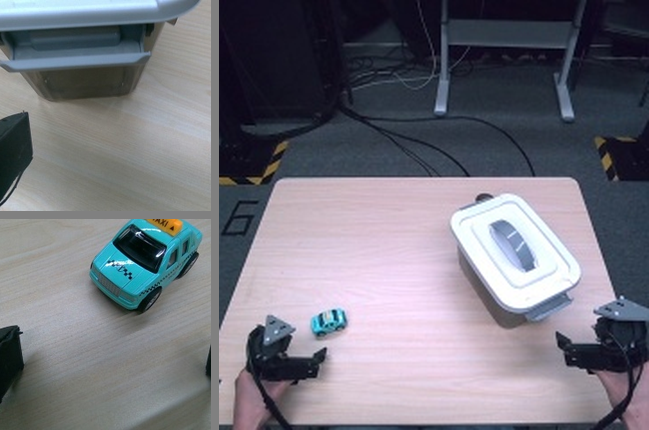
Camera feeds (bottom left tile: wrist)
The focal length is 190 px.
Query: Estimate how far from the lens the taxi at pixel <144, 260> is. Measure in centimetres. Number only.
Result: 10.5
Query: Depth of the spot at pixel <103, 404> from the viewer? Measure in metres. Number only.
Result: 0.095
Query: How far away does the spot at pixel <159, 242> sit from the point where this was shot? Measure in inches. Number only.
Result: 4.1
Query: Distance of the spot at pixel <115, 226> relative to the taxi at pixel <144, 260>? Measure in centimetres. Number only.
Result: 6.0
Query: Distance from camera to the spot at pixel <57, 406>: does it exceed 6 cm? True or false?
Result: true
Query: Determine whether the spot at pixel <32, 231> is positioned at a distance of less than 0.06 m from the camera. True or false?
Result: false
